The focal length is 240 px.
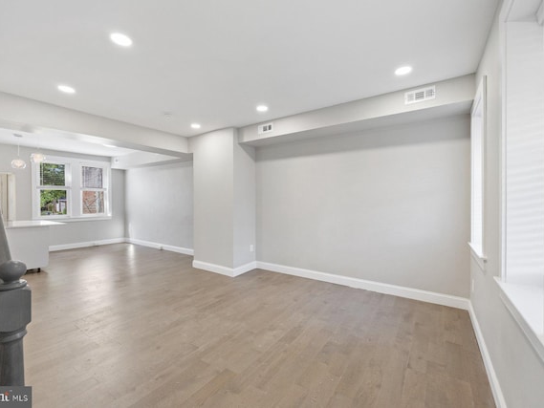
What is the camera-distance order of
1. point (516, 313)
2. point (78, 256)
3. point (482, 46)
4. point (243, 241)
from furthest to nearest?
1. point (78, 256)
2. point (243, 241)
3. point (482, 46)
4. point (516, 313)

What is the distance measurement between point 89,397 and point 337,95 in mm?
3702

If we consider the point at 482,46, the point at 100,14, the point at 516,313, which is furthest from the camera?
the point at 482,46

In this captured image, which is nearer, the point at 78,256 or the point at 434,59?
the point at 434,59

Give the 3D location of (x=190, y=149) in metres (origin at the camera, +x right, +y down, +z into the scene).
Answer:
(-1.68, -1.13, 5.05)

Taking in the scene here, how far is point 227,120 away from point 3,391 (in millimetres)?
3803

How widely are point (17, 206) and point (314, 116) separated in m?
7.38

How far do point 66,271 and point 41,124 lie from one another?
2878 millimetres

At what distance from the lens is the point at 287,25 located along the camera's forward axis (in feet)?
6.13

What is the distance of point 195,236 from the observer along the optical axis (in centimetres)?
494

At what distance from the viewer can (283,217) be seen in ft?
14.8

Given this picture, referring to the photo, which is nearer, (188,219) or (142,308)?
(142,308)

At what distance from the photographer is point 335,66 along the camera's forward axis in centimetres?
244

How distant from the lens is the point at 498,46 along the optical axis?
5.49 feet

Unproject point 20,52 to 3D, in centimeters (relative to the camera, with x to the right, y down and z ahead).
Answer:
(-222, -134, 216)

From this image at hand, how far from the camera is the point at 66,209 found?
270 inches

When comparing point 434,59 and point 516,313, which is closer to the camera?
point 516,313

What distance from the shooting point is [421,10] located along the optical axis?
5.69 feet

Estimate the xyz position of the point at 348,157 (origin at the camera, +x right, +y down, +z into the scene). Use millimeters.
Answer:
(1192, -733, 3829)

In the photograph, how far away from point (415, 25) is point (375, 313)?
288cm

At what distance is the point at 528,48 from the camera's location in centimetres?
151

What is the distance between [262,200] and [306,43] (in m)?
3.02

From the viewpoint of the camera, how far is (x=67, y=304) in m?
3.18
